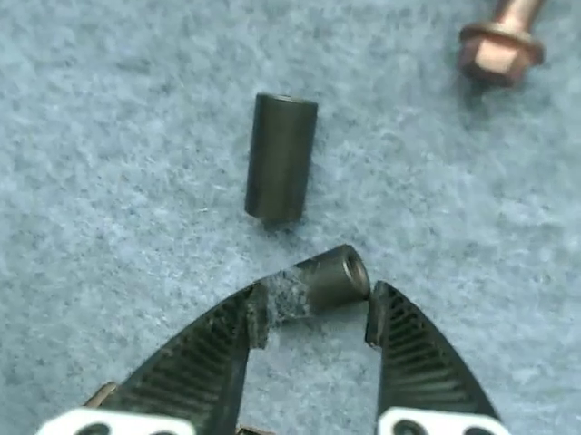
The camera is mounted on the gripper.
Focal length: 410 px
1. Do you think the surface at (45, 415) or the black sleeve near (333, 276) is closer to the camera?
Closer: the black sleeve near (333, 276)
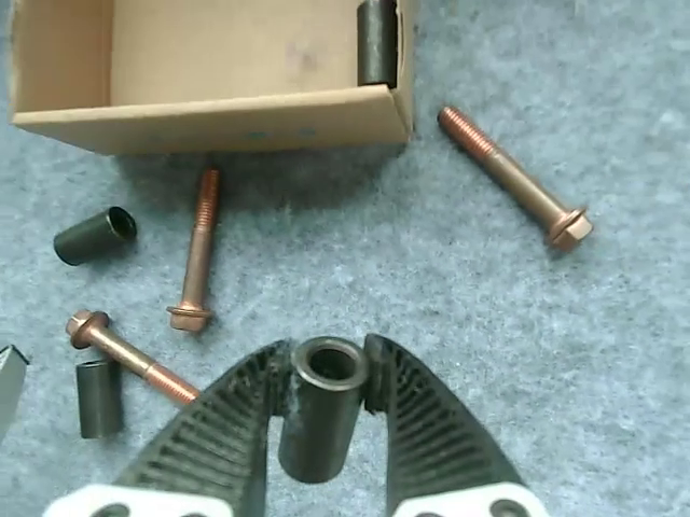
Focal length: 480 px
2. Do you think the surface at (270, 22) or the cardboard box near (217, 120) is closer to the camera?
Closer: the cardboard box near (217, 120)
